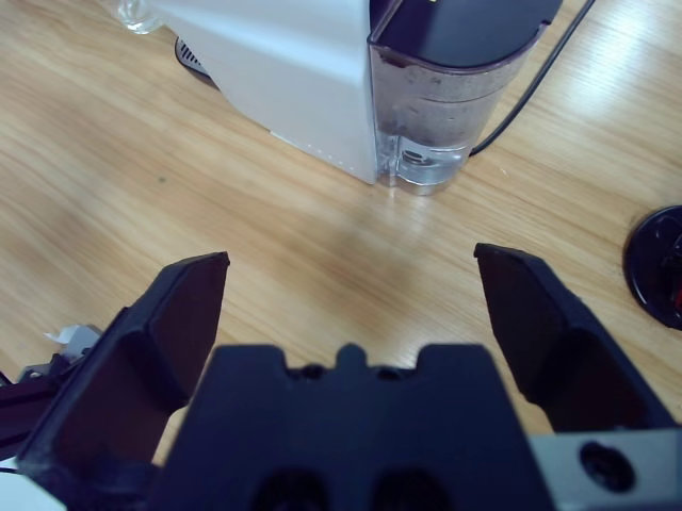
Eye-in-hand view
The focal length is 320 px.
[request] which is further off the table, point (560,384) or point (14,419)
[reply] Point (560,384).
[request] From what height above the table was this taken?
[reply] 30.0cm.
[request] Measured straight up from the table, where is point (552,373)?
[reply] 21.3cm.
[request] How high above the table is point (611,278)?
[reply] 0.0cm.
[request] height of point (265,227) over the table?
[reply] 0.0cm.
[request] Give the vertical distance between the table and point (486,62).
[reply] 16.7cm.
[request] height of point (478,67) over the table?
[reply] 16.6cm.
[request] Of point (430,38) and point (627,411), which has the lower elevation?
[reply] Point (430,38).
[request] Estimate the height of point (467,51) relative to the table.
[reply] 16.7cm.
